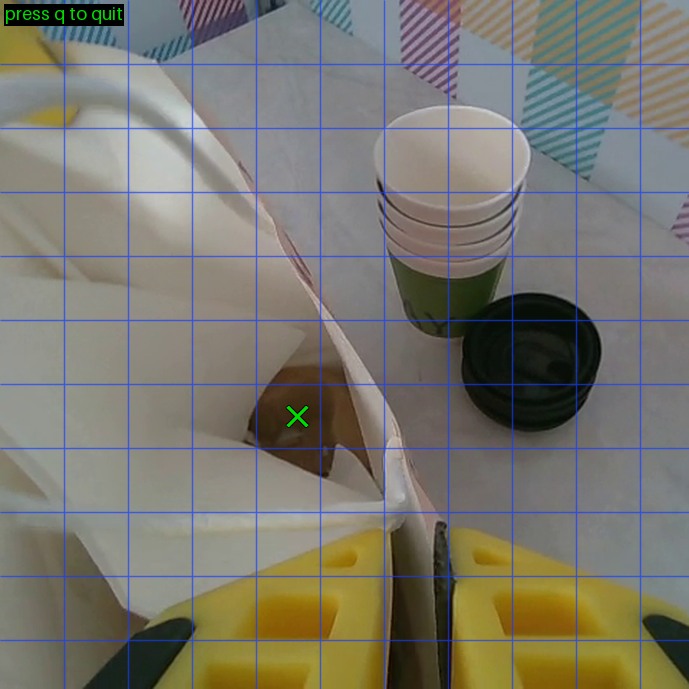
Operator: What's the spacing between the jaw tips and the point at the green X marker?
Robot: I'd put it at 27.6 cm.
